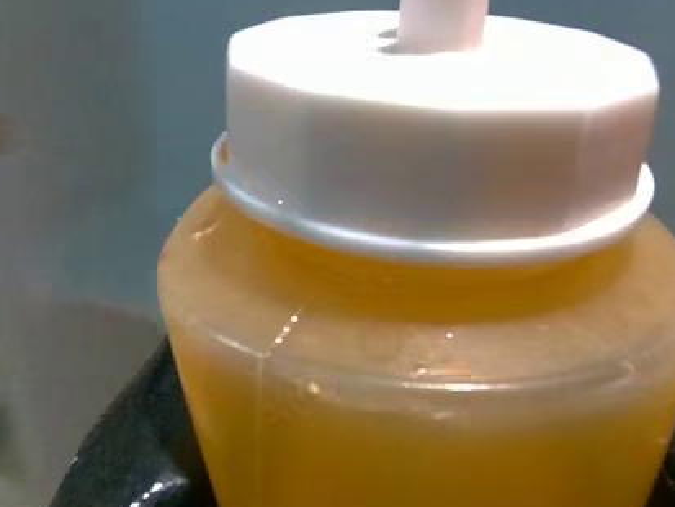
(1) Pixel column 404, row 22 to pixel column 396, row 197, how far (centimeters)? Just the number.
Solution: 1.8
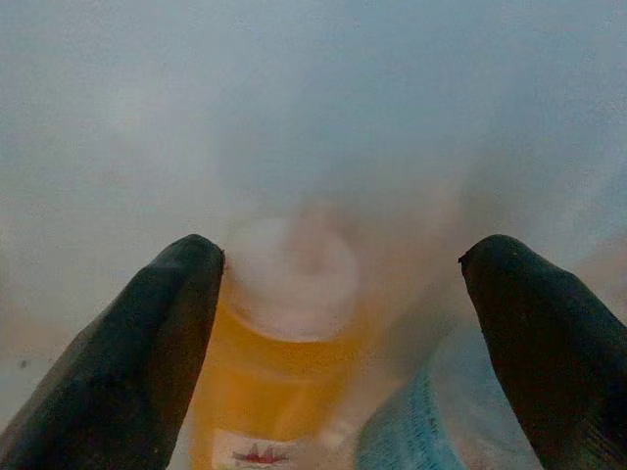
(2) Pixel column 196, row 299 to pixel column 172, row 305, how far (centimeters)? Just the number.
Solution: 0.9
